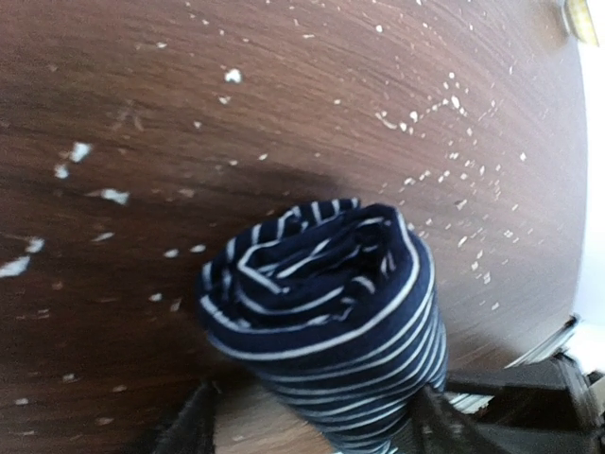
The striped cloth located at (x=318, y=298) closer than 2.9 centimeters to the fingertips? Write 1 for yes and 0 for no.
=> 0
